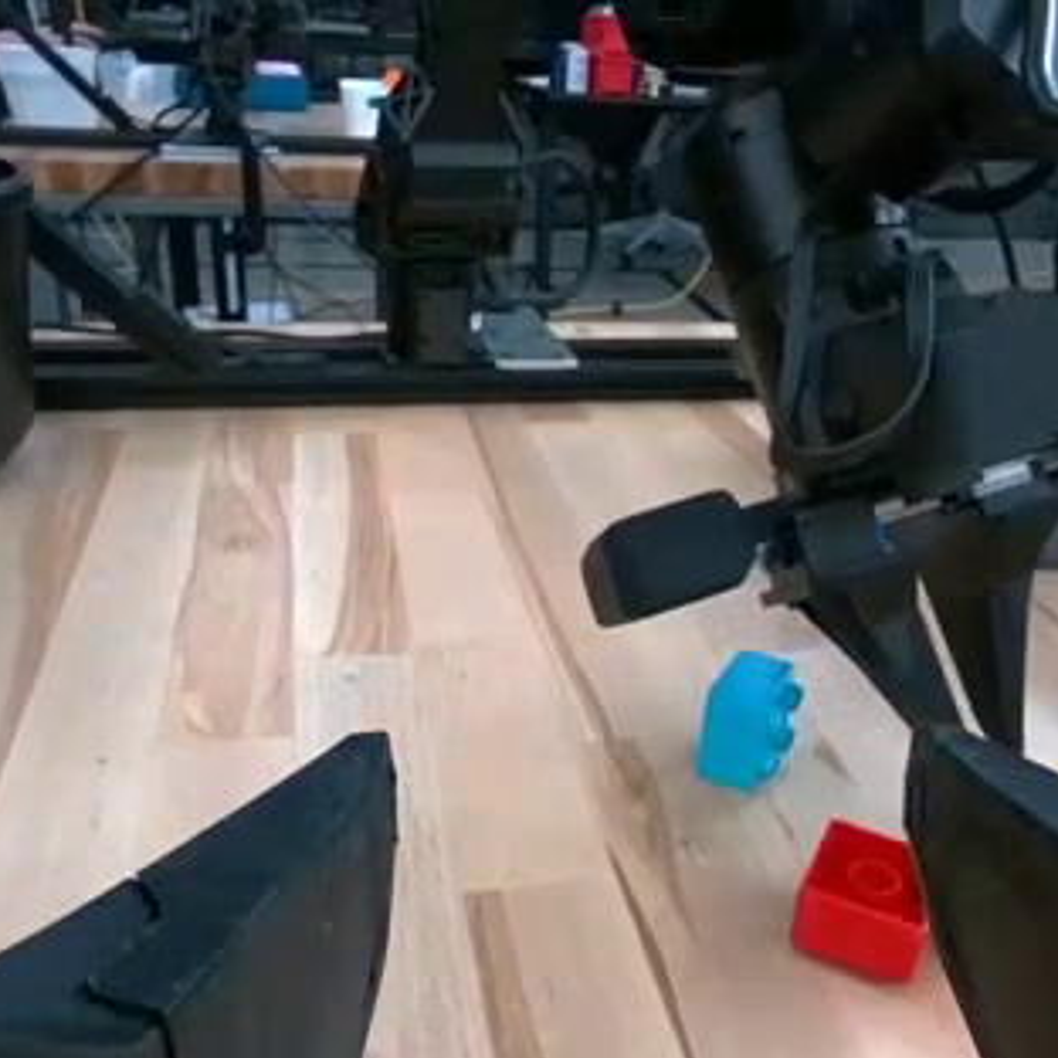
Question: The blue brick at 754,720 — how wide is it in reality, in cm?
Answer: 2.9 centimeters.

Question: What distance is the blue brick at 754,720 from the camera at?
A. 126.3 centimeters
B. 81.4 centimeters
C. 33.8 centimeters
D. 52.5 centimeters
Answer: C. 33.8 centimeters

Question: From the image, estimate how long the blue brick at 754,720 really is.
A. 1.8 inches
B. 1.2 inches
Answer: A. 1.8 inches

